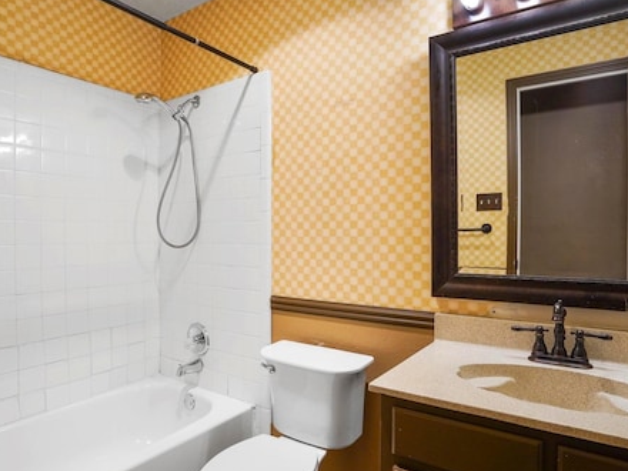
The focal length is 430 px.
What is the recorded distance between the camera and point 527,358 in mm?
1466

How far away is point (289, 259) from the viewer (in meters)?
2.10

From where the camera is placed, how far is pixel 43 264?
2.06m

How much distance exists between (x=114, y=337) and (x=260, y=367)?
0.88 metres

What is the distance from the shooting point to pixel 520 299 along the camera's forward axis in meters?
1.54

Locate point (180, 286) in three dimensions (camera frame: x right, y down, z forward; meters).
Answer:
(-0.79, 0.30, 2.50)

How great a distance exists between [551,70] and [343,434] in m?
1.53

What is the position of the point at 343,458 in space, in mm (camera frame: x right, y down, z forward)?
(125, 986, 1921)

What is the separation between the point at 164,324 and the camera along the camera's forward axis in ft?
8.52

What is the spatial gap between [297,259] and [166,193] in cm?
103

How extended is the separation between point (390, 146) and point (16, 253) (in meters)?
1.78

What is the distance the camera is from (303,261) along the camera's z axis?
80.8 inches

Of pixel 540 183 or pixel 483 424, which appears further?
pixel 540 183

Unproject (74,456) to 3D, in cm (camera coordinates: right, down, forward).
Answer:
(-118, 108, 206)

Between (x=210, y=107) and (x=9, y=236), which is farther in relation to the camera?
(x=210, y=107)

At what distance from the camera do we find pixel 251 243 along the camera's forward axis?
7.22ft

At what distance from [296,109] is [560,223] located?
3.97ft

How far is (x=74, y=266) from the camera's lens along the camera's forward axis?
2198mm

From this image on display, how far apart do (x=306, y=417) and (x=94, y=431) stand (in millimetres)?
1204

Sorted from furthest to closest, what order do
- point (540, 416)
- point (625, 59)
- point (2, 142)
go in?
1. point (2, 142)
2. point (625, 59)
3. point (540, 416)

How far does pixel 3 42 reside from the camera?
1937mm

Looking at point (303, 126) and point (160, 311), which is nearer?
point (303, 126)

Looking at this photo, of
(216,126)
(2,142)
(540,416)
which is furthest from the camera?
(216,126)
